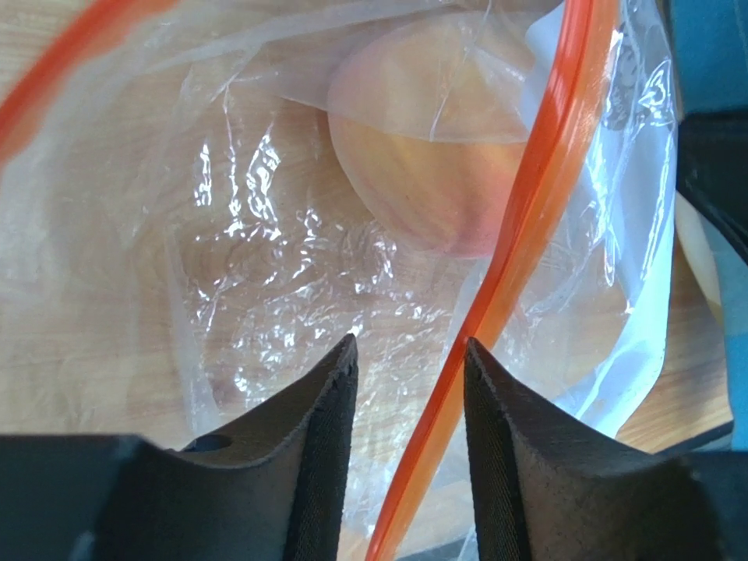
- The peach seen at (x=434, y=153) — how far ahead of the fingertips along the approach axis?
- 6.1cm more.
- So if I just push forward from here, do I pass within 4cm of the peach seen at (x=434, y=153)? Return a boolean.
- True
